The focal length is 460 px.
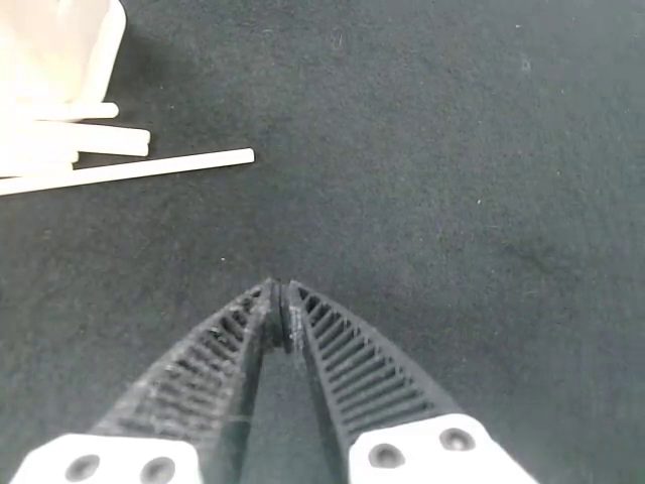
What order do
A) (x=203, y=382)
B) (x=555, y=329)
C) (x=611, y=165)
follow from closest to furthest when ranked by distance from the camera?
(x=203, y=382)
(x=555, y=329)
(x=611, y=165)

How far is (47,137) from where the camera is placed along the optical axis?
0.565 feet

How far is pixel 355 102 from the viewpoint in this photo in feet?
0.69

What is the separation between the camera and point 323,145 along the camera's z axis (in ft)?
0.65

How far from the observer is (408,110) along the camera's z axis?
21.4 cm

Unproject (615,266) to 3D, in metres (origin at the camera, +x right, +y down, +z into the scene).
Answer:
(0.133, 0.014, 0.204)

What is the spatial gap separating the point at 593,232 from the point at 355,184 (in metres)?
0.11

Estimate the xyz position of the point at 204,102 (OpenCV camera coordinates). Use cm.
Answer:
(-4.8, -5.7, 19.6)

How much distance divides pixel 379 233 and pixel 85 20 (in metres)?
0.14

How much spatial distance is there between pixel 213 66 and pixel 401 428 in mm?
175

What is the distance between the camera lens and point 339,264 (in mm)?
182

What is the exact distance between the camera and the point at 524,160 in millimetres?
216

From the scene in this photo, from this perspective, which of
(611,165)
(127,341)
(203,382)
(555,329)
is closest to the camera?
(203,382)

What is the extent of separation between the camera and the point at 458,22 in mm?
239

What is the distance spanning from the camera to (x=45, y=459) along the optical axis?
73 millimetres

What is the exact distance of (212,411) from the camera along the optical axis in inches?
3.39

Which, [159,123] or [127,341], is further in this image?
[159,123]

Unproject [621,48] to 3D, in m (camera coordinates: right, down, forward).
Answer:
(0.170, -0.104, 0.255)

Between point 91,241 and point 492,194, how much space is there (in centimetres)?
16.7

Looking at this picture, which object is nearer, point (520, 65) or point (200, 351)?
point (200, 351)

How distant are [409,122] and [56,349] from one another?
0.17 meters

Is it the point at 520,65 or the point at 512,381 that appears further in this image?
the point at 520,65

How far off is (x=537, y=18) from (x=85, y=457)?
0.28 metres
